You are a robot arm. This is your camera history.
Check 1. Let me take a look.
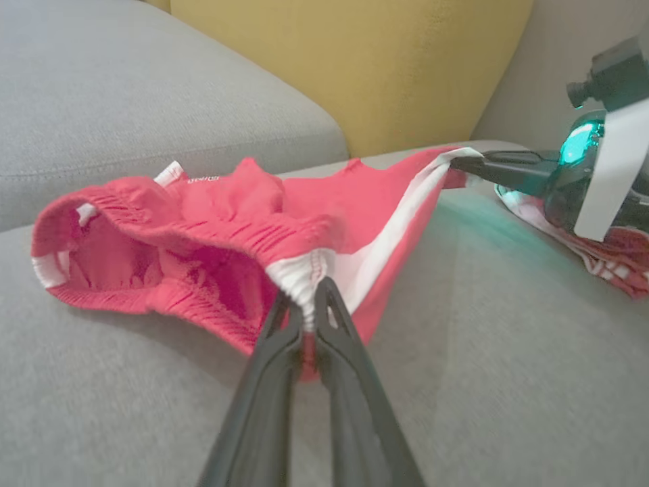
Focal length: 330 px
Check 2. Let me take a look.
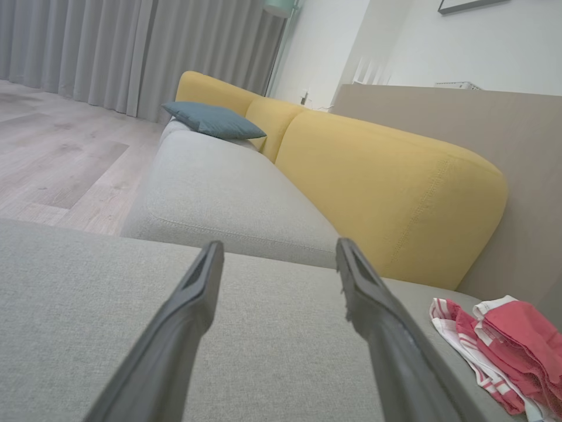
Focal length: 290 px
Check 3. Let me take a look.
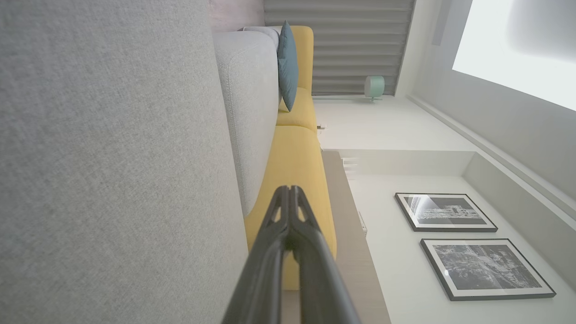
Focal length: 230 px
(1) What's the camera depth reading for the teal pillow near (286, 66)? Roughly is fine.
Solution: 1615 mm
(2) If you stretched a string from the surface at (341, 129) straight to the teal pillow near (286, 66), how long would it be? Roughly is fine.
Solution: 1119 mm
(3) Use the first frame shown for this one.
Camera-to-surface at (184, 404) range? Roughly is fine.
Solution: 149 mm
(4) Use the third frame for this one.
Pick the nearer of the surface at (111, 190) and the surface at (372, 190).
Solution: the surface at (111, 190)
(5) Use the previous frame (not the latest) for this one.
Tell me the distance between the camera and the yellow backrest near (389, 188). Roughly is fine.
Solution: 774 mm
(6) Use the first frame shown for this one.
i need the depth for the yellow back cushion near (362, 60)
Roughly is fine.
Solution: 604 mm
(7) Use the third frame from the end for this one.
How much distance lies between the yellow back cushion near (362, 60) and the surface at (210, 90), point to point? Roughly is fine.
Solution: 273 mm
